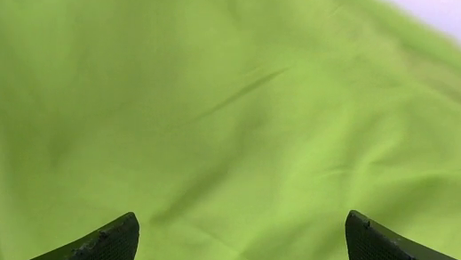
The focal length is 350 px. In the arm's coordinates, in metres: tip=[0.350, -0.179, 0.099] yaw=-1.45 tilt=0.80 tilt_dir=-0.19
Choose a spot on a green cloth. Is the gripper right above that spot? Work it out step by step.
Green cloth: at (240, 102)
Spot straight below the gripper: (197, 186)
Offset right in the image ≈ 0.029 m
Offset up in the image ≈ 0.055 m
Image right, in the arm's axes = (cos(yaw), sin(yaw)) = (cos(-1.45), sin(-1.45)) = (0.121, -0.993)
Image up, in the arm's axes = (-sin(yaw), cos(yaw)) = (0.993, 0.121)
Move = offset right × image right + offset up × image up = 0.029 × (0.121, -0.993) + 0.055 × (0.993, 0.121) = (0.058, -0.022) m
New position = tip + move = (0.350, -0.179) + (0.058, -0.022) = (0.408, -0.201) m
Length of the move = √(0.058² + (-0.022)²) = 0.062 m
Lined up (within 0.02 m)? 0.062 ≥ 0.02, so no
